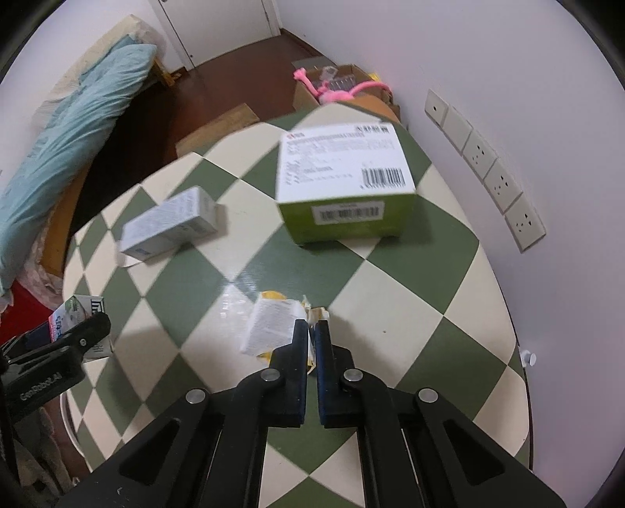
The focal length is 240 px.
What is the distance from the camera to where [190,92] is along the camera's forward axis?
117.1 cm

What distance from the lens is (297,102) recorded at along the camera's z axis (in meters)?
0.71

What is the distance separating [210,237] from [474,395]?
9.98 inches

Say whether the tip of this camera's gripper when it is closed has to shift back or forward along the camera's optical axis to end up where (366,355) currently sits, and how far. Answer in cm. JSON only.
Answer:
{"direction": "forward", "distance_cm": 2.2}

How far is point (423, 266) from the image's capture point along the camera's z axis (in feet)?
0.54

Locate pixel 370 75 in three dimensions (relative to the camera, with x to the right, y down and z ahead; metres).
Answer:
(0.205, -0.651, 0.618)

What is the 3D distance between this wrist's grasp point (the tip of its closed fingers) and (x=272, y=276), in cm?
6.6

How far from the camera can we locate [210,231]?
202mm

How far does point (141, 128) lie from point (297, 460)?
1.84m

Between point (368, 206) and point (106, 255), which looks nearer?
point (368, 206)

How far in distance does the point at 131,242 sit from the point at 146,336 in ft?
0.30

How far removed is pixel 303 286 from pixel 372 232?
0.06m

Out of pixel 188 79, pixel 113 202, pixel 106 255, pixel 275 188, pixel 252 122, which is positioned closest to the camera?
pixel 275 188

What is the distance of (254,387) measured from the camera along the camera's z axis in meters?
0.07

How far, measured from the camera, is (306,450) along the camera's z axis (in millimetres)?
134

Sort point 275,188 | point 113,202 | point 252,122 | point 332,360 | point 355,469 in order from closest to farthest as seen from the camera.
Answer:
point 332,360 < point 355,469 < point 275,188 < point 113,202 < point 252,122

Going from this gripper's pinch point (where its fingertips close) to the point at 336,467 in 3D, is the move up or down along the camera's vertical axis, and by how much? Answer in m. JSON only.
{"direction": "down", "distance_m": 0.108}

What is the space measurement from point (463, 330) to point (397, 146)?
135mm

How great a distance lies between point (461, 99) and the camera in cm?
34.2

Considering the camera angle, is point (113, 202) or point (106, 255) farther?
point (113, 202)

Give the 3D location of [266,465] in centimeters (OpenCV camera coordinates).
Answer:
(-3.3, 15.1, 13.2)

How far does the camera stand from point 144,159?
96.5cm

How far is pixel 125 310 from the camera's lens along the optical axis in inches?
7.73

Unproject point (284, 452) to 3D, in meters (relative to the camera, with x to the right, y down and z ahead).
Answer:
(-0.019, 0.136, 0.135)

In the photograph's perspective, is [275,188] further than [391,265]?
Yes

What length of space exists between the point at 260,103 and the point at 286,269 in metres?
1.11

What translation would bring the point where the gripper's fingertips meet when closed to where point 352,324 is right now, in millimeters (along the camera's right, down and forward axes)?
(28, 5, 31)
